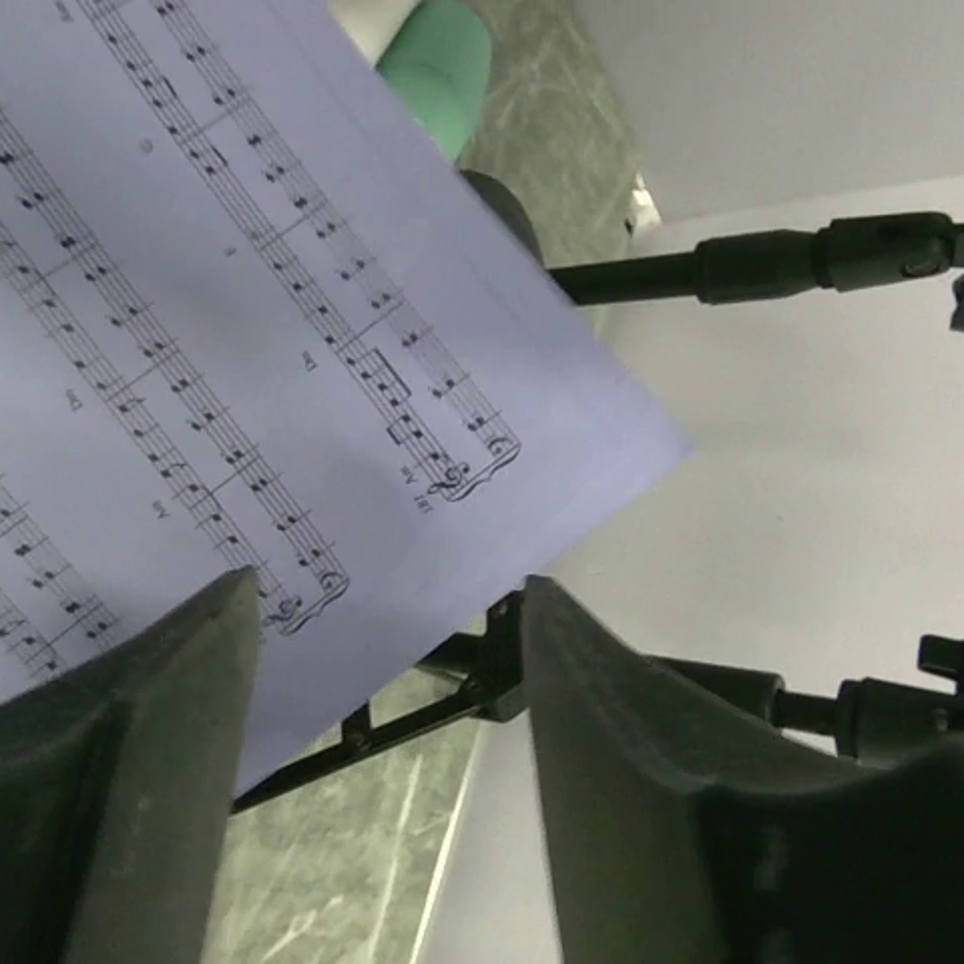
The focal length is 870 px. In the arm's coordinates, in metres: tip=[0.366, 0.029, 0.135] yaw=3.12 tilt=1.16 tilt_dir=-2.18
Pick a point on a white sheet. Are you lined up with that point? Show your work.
White sheet: pixel (57, 326)
Going straight down, the gripper lands at: (70, 553)
Offset right in the image ≈ -0.003 m
Offset up in the image ≈ 0.054 m
Image right, in the arm's axes = (cos(yaw), sin(yaw)) = (cos(3.12), sin(3.12)) = (-1.000, 0.022)
Image up, in the arm's axes = (-sin(yaw), cos(yaw)) = (-0.022, -1.000)
Move = offset right × image right + offset up × image up = -0.003 × (-1.000, 0.022) + 0.054 × (-0.022, -1.000) = (0.002, -0.054) m
Goal = tip + move = (0.366, 0.029) + (0.002, -0.054) = (0.368, -0.025) m
Length of the move = √(0.002² + (-0.054)²) = 0.054 m
Lined up (within 0.02 m)? 0.054 ≥ 0.02, so no
